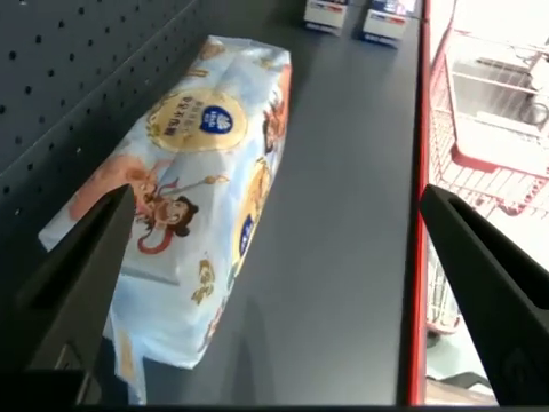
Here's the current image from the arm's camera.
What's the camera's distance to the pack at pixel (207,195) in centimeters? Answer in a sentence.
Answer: I'd estimate 17.8cm.
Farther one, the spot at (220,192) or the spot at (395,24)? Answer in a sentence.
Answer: I think the spot at (395,24).
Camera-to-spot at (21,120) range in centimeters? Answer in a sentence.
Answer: I'd say 26.1cm.
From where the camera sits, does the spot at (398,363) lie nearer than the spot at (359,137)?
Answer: yes
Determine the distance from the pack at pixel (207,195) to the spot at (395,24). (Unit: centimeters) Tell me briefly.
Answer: ~45.1cm
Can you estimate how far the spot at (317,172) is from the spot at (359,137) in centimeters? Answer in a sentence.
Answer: They're about 7.2cm apart.
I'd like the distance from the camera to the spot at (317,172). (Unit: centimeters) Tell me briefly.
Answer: 35.3cm, roughly.
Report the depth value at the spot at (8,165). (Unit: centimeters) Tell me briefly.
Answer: Roughly 25.9cm.
